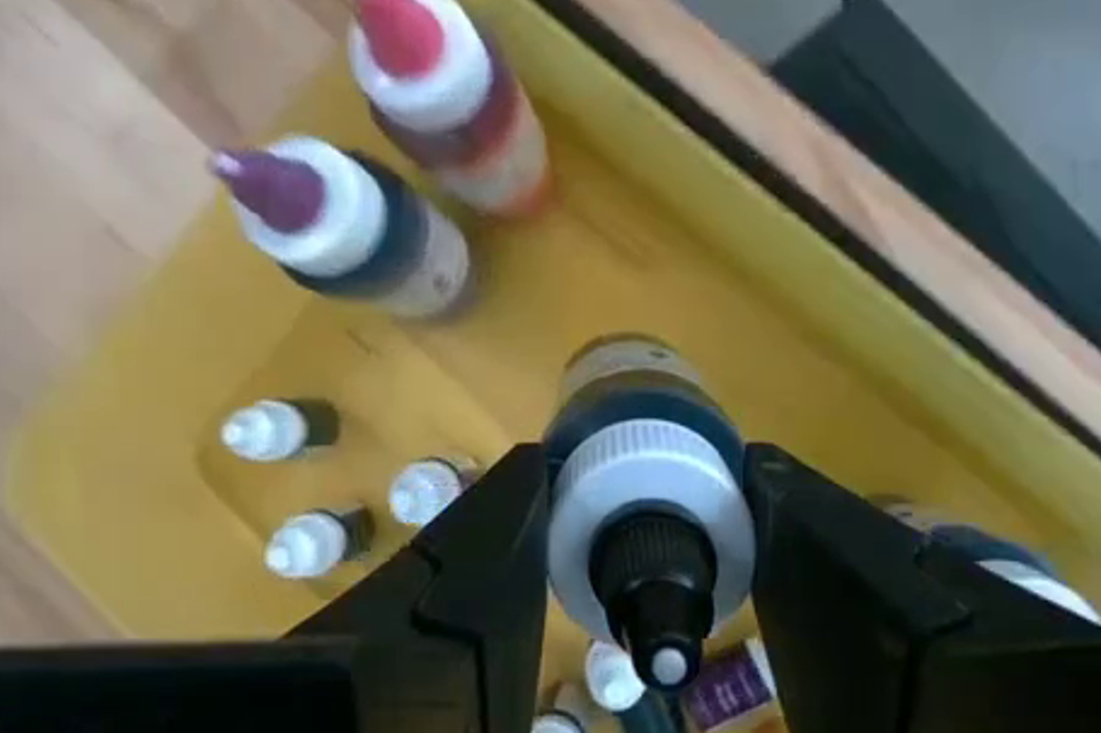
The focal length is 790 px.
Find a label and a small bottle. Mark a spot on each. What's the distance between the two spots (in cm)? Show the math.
Label: pixel (427, 293), depth ≈ 21.9 cm
Small bottle: pixel (318, 540), depth ≈ 22.0 cm
Gap in the image plane ≈ 7.6 cm
Depth gap = 22.0 − 21.9 = 0.1 cm
Straight-line distance = √(gap in the image plane² + depth gap²) = √(7.6² + 0.1²) = 7.6 cm
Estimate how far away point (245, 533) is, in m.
0.26
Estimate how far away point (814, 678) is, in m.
0.08
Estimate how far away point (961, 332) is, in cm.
23.6
